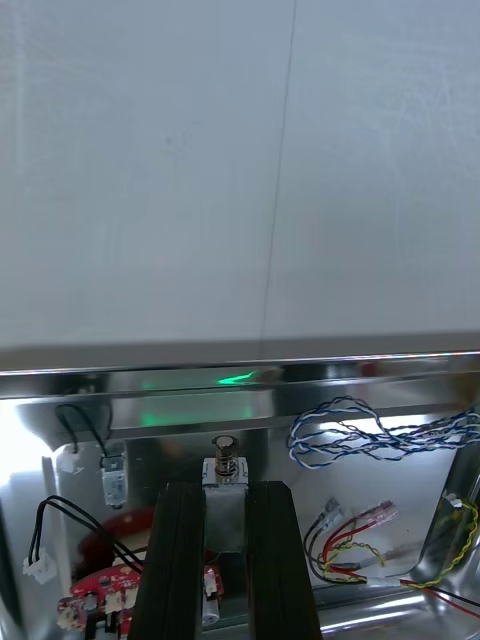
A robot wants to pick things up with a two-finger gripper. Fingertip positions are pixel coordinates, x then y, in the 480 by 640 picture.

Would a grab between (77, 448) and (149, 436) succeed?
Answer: No

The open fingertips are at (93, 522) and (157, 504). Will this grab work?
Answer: No

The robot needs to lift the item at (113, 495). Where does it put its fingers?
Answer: [[81, 481], [150, 468]]

